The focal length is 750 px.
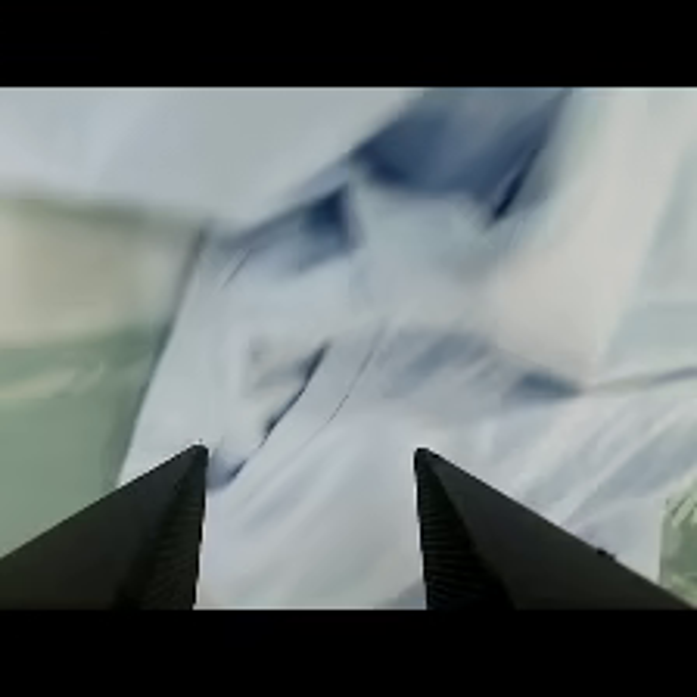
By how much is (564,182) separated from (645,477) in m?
0.21

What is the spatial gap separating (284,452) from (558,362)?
143 millimetres

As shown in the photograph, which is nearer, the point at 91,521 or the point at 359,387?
the point at 91,521

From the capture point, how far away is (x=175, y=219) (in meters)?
0.24

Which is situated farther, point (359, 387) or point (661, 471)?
point (661, 471)

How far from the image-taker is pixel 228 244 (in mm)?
254

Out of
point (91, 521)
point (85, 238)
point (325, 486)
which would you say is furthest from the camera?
point (325, 486)

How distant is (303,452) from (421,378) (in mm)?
60

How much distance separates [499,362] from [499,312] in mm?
26

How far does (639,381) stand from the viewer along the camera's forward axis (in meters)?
0.39

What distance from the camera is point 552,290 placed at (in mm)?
334

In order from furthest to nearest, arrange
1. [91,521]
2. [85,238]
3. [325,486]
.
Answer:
[325,486] > [85,238] > [91,521]

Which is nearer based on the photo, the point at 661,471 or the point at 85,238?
the point at 85,238

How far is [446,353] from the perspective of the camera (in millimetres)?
322

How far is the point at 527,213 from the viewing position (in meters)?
0.31

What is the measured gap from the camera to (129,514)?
0.09 m

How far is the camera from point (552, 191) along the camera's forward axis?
1.012 ft

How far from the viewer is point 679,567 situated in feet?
1.64

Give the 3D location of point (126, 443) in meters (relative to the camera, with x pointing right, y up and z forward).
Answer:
(-0.072, -0.030, 0.270)

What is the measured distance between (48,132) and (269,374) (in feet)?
0.38

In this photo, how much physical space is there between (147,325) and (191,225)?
3.7cm

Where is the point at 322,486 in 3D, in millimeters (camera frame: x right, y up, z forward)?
(-1, -54, 322)

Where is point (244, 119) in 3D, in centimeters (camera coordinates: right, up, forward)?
(-2.6, 7.6, 23.7)
